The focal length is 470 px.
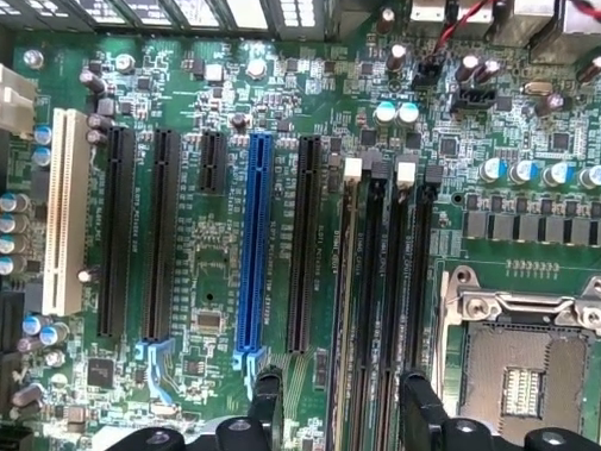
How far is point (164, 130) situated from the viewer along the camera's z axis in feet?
0.646

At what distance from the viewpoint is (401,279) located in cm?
19.4

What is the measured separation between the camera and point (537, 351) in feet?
0.621

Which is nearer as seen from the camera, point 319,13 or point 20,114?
point 319,13

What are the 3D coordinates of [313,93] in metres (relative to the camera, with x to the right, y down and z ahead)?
(0.006, -0.056, 0.203)

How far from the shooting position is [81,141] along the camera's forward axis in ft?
0.652

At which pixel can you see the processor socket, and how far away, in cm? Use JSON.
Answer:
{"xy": [532, 379], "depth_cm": 19.0}

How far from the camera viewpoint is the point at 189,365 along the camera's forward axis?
0.201 m

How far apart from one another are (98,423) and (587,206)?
9.10 inches

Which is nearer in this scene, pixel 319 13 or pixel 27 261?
pixel 319 13

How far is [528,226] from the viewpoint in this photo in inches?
7.42

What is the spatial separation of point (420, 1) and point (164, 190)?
0.417 ft

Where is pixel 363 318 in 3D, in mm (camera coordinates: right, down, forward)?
(26, 39, 194)

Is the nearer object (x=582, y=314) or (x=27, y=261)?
(x=582, y=314)

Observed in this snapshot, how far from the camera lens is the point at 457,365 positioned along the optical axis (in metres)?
0.193

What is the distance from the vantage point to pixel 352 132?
201mm

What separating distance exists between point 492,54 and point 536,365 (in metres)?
0.131
